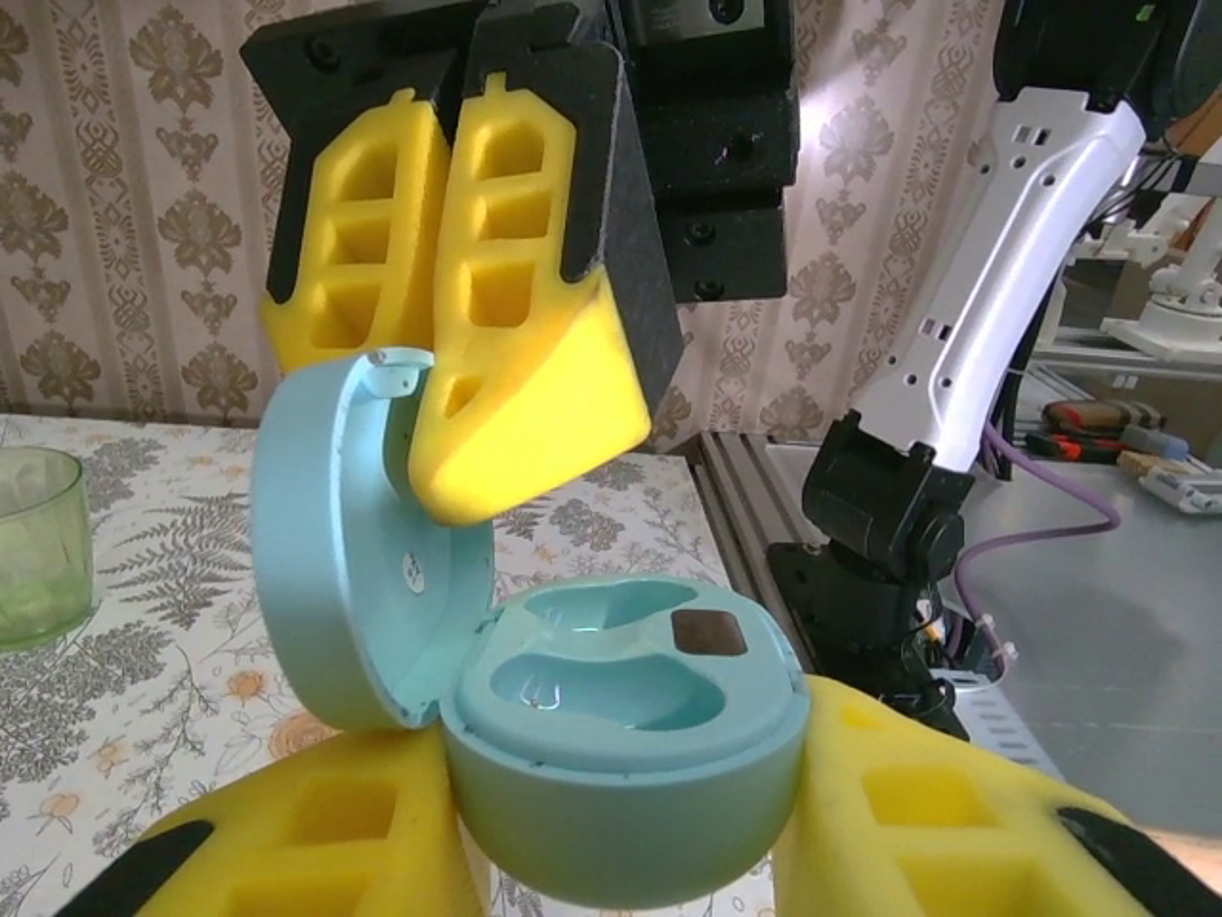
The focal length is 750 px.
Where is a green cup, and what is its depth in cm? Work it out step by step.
Position in the image: (41, 545)
Edge pixels: (47, 449), (47, 640)
Span in the image = 640 - 449 = 191 px
Real span ≈ 10.8 cm
Depth = focal length · real span / span in the image = 750 · 10.8 / 191 = 42.4 cm
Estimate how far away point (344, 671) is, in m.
0.072
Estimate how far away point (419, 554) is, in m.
0.096
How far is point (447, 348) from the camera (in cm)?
10.0
